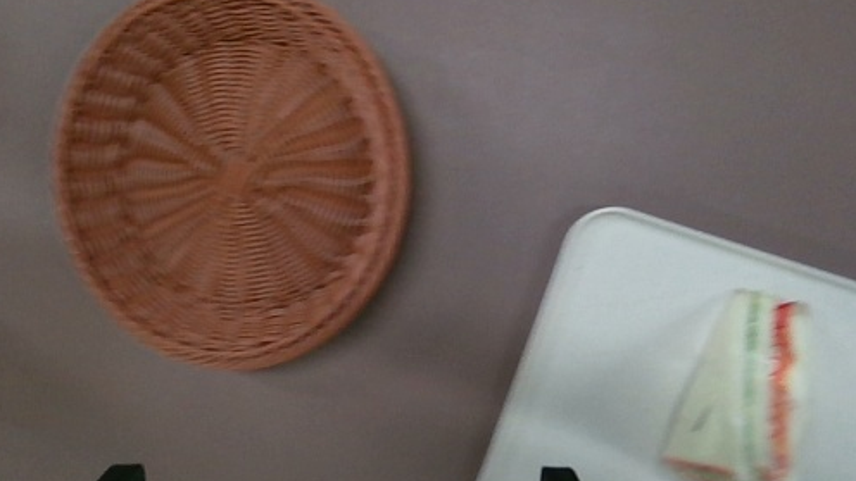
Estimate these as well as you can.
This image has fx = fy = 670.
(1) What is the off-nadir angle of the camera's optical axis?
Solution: 11 deg.
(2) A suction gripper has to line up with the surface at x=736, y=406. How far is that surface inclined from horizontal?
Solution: 1 deg.
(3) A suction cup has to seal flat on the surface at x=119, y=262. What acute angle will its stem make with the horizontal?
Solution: 41 deg.
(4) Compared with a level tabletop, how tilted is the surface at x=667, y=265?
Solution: 1 deg.
